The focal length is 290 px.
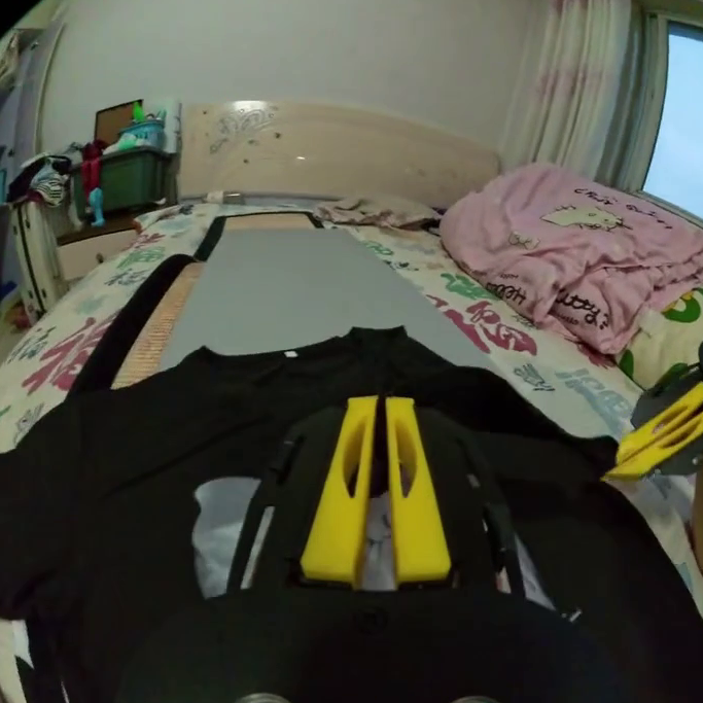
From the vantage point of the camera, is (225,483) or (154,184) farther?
(154,184)

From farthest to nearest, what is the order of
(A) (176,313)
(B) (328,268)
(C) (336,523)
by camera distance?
(B) (328,268) → (A) (176,313) → (C) (336,523)

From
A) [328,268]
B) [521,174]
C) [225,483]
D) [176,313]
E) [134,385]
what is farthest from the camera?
[521,174]

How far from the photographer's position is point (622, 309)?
18.06 inches

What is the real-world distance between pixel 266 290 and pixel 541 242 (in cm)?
65.6

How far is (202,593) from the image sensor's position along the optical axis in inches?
4.97

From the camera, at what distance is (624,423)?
0.317 meters

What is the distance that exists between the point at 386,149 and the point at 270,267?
136.9cm

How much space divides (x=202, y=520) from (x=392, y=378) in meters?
0.230

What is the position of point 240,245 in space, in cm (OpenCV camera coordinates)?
(-30.6, -29.5, 75.1)

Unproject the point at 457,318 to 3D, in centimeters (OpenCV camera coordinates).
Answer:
(19.1, -6.3, 50.6)

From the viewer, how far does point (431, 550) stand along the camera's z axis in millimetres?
57

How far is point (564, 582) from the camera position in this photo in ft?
0.428

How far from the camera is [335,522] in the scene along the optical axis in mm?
65

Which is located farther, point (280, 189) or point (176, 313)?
point (280, 189)

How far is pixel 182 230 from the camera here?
3.056ft

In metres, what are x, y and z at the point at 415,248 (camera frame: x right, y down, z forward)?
(0.206, -0.347, 0.929)

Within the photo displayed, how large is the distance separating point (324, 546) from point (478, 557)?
38 millimetres

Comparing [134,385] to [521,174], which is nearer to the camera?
[134,385]

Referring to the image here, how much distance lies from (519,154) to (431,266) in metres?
1.410

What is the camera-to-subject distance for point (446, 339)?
427mm

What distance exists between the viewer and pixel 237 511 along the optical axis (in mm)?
178

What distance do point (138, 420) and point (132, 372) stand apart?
9.8cm
